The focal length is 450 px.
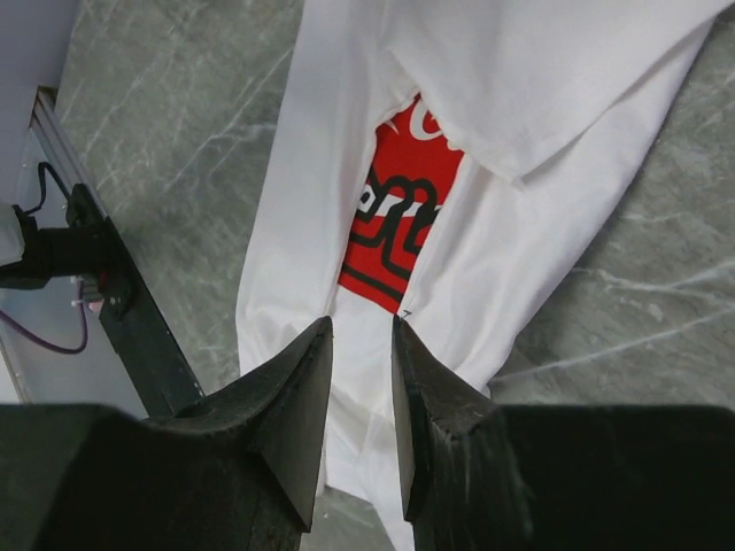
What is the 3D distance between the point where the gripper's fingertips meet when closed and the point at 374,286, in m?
0.181

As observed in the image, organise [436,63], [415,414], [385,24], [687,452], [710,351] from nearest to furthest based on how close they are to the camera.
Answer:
[687,452] → [415,414] → [710,351] → [436,63] → [385,24]

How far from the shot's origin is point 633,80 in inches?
8.72

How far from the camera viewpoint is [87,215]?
59.8cm

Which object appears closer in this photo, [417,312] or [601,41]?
[601,41]

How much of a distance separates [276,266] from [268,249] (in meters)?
0.017

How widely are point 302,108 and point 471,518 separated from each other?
0.357 m

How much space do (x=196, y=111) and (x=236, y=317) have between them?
0.685 feet

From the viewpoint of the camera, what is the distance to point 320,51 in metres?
0.341

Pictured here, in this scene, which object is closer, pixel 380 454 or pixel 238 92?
pixel 380 454

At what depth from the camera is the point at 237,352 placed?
44.5cm

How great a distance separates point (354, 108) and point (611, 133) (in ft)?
0.569

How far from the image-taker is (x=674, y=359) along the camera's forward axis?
0.226 meters

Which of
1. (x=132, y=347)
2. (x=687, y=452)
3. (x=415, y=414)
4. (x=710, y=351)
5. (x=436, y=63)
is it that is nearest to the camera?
(x=687, y=452)

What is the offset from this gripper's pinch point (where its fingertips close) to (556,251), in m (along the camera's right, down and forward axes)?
(0.102, -0.030, 0.093)

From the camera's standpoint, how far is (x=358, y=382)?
35.2cm

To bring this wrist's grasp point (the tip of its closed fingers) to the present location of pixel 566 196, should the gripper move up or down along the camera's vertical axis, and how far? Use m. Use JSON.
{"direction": "up", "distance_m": 0.060}

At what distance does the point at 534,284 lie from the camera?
0.243 m

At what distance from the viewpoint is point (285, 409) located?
7.9 cm

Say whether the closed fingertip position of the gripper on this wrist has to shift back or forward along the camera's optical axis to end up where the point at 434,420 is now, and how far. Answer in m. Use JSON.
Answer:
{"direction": "back", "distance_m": 0.080}

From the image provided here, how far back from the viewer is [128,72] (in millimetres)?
522

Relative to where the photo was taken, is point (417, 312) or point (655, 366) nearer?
point (655, 366)

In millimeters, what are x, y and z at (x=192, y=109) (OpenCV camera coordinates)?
(-186, -165, 452)

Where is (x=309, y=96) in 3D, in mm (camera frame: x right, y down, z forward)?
(-52, -138, 352)

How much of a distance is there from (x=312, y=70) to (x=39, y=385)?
0.825 meters

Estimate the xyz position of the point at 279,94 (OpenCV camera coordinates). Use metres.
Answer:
(-0.081, -0.149, 0.376)

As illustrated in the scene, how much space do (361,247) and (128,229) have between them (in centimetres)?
37.8
